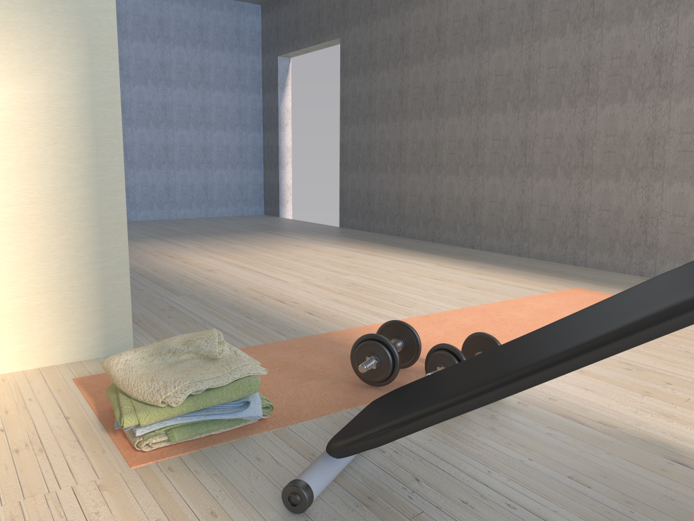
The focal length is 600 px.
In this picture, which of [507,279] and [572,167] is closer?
[507,279]

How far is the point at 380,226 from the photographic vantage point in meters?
6.21

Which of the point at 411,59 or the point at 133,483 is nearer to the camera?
the point at 133,483

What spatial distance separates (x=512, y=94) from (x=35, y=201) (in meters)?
3.69

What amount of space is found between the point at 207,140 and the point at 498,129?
4.26 m

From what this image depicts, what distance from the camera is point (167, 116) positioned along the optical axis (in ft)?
24.4

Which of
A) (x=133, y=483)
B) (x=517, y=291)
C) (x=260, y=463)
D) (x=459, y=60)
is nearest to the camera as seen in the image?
(x=133, y=483)

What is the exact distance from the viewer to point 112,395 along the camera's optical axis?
165 cm

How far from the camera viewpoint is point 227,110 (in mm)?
7867

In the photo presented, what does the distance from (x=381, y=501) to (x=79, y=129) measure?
1.61 meters

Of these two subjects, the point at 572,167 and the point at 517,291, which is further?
the point at 572,167

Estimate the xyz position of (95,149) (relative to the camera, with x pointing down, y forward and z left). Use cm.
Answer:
(-39, 213, 89)

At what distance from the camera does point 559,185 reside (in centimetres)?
439

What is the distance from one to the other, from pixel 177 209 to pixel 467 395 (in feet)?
23.0

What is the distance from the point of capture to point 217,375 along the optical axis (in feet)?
5.27

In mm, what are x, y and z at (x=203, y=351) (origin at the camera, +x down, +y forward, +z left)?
(260, 1714, 409)

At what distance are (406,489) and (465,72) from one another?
435 cm

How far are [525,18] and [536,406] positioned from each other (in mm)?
3598

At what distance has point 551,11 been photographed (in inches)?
170

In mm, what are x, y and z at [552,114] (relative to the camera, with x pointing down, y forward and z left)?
(-1062, 4392, -1503)

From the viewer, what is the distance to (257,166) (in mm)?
8216

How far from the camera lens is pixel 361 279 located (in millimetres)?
3767

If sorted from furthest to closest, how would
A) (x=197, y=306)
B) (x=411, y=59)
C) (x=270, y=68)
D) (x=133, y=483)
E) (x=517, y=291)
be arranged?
(x=270, y=68) > (x=411, y=59) > (x=517, y=291) > (x=197, y=306) > (x=133, y=483)
